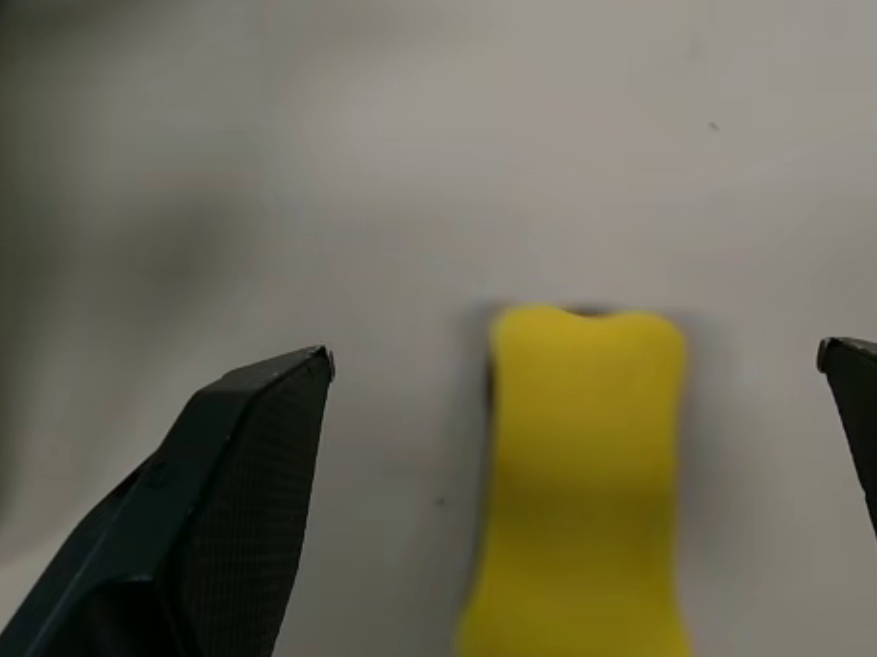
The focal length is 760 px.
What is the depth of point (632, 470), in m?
0.14
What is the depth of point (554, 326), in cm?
15.0
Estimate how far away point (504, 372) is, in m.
0.15
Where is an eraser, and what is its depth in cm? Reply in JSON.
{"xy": [586, 500], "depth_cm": 13.8}
